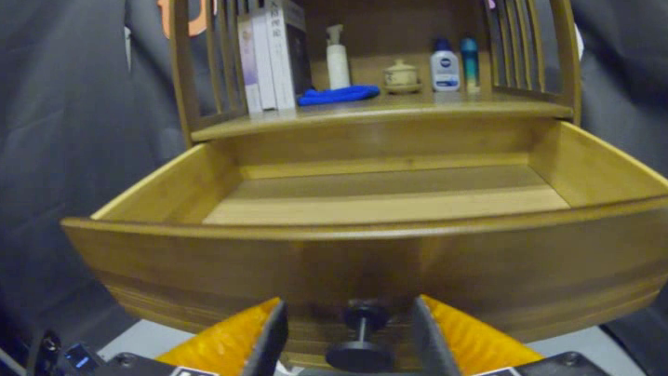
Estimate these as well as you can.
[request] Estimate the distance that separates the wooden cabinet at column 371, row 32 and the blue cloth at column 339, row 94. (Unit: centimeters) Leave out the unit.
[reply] 21.3
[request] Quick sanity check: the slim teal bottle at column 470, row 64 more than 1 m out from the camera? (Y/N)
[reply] N
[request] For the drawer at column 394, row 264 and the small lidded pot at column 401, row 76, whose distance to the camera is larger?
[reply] small lidded pot
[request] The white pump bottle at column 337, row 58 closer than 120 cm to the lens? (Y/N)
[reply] Y
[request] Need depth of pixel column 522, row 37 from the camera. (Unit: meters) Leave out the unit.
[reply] 0.377
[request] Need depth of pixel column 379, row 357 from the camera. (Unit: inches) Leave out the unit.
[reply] 4.9
